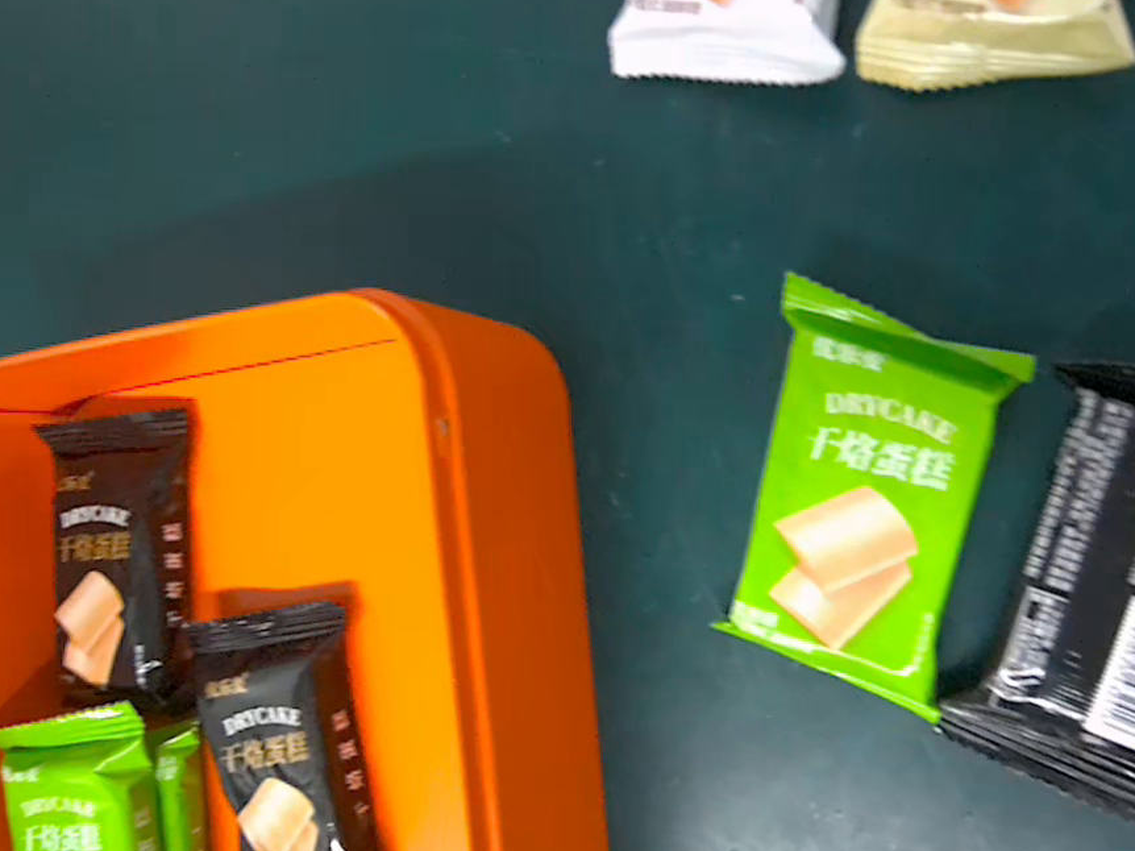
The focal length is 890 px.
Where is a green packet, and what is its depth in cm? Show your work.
Location: (886, 401)
Edges: (764, 470), (967, 527)
Apparent size = sqrt((967 - 764)^2 + (527 - 470)^2) = 211 px
Physical size ≈ 4.3 cm
Distance = focal length * physical size / apparent size = 890 * 4.3 / 211 = 18.1 cm
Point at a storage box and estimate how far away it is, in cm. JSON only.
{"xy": [386, 451], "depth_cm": 24.9}
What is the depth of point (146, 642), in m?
0.26
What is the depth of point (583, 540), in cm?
22.9
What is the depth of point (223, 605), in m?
0.27
